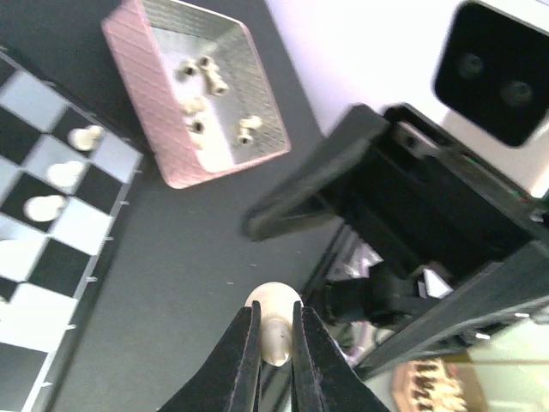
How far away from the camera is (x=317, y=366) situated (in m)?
0.06

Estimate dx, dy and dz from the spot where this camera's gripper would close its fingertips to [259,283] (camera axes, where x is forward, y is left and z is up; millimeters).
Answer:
(301, 20, -56)

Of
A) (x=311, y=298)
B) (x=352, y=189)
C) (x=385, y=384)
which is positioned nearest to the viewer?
(x=352, y=189)

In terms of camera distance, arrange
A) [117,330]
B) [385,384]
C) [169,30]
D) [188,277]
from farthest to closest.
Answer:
[385,384], [169,30], [188,277], [117,330]

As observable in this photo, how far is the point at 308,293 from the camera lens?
475 millimetres

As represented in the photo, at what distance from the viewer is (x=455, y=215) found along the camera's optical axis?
13.9 cm

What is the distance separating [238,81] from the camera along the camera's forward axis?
445 millimetres

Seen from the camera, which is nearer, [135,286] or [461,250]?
[461,250]

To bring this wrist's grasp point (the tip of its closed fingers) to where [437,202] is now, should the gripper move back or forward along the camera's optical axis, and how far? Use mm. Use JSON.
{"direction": "forward", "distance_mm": 48}

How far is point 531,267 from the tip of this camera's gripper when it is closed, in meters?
0.09

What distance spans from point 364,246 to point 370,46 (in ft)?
1.25

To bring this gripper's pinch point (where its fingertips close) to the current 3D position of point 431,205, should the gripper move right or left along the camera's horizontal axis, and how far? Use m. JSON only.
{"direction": "right", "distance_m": 0.068}

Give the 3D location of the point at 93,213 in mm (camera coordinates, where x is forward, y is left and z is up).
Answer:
(238, 130, -4)

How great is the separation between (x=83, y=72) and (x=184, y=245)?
170 millimetres

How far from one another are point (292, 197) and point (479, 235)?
7.7 centimetres

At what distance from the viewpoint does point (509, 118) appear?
0.12 metres

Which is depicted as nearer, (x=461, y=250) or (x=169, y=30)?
(x=461, y=250)

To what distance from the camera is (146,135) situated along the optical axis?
0.31 metres

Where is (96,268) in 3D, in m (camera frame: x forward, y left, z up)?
(0.230, 0.124, -0.041)

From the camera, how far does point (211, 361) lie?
2.42 inches

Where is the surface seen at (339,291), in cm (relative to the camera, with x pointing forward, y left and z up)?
(47.4, -9.0, -11.7)

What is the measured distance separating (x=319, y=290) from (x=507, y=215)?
382 mm

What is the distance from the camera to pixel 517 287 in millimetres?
110

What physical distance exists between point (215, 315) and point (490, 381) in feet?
12.07

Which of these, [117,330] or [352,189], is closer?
[352,189]

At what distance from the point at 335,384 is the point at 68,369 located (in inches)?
8.37

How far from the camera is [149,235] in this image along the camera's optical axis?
0.29m
